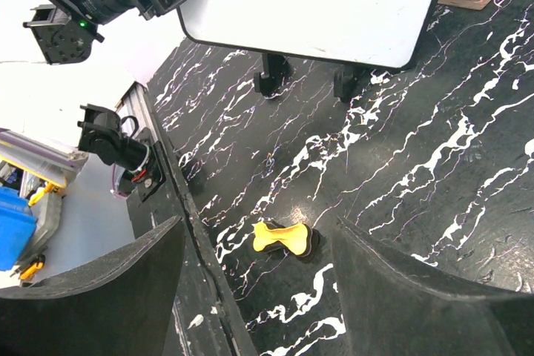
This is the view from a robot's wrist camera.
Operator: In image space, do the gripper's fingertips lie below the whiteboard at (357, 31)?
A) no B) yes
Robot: B)
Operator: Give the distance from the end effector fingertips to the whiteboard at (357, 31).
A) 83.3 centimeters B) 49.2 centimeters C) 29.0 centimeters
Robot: C)
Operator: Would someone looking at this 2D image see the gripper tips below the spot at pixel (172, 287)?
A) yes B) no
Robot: B)
